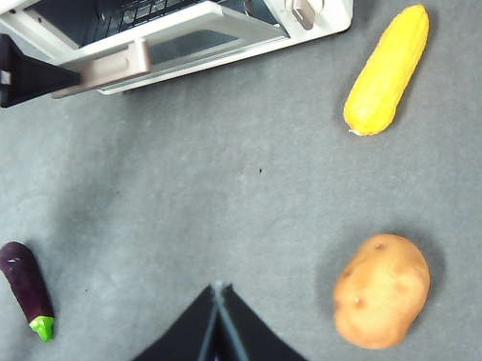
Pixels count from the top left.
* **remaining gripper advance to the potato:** 6 in
